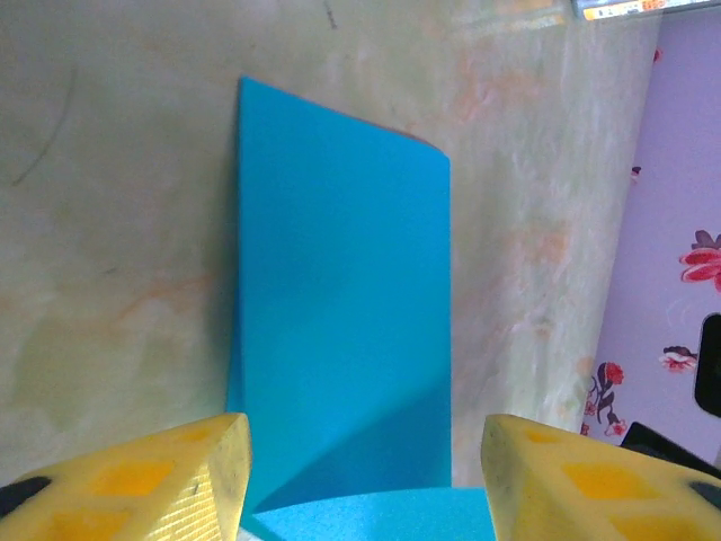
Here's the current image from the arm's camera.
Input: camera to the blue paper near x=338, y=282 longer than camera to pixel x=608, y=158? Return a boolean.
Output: false
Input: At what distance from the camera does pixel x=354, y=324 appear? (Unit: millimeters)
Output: 134 millimeters
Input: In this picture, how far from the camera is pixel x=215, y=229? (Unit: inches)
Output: 3.8 inches
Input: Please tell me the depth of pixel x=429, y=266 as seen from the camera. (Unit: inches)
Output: 6.6 inches
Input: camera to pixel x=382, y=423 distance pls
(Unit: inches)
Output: 5.8 inches
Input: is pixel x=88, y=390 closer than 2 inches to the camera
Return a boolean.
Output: false
